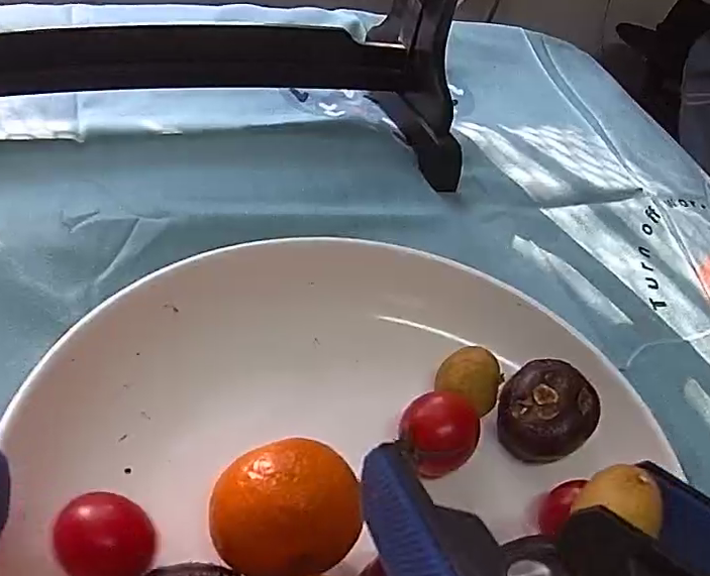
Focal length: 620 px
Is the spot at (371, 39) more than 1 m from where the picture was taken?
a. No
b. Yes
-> a
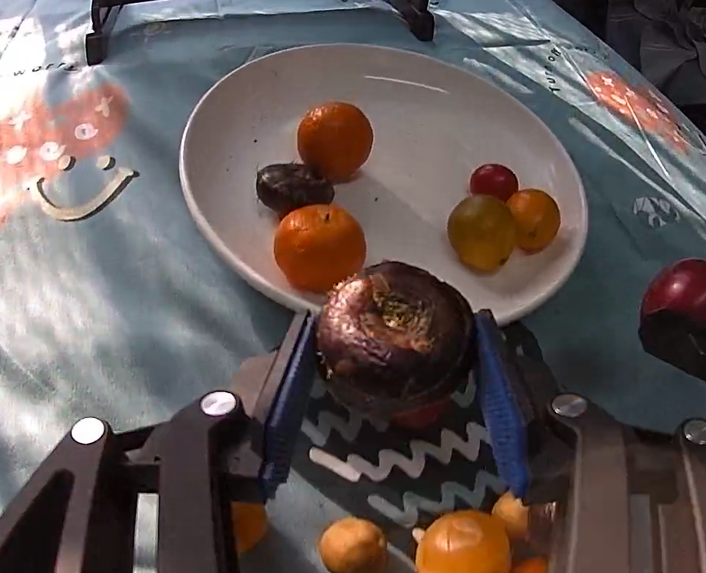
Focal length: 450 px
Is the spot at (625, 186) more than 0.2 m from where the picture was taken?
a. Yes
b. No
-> a
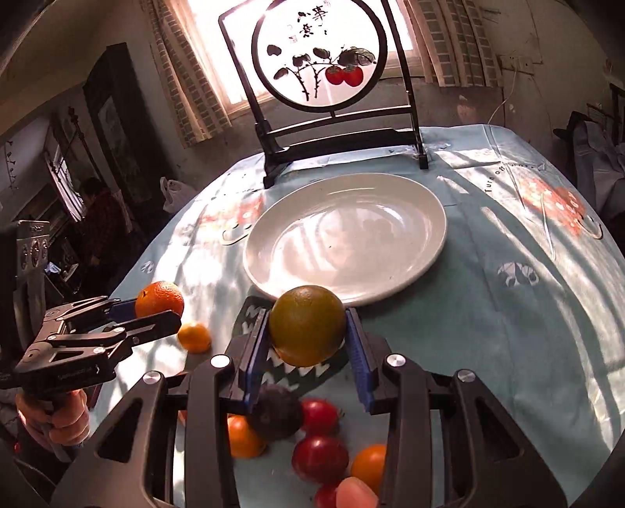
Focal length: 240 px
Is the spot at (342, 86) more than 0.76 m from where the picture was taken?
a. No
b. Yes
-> a
